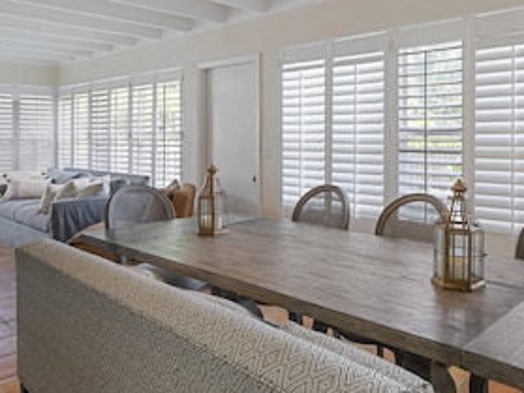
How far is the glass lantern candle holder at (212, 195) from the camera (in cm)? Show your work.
Endpoints: (210, 164), (214, 235)
Physical span: about 35.2 cm
Span in pixels = sqrt((214 - 210)^2 + (235 - 164)^2) = 71 px
Focal length: about 500 px
Depth = focal length * physical span / span in pixels = 500 * 35.2 / 71 = 247.9 cm
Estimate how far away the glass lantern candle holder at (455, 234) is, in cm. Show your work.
Endpoints: (460, 177), (457, 291)
Physical span: about 36.7 cm
Span in pixels = sqrt((460 - 457)^2 + (291 - 177)^2) = 114 px
Depth = focal length * physical span / span in pixels = 500 * 36.7 / 114 = 161.0 cm
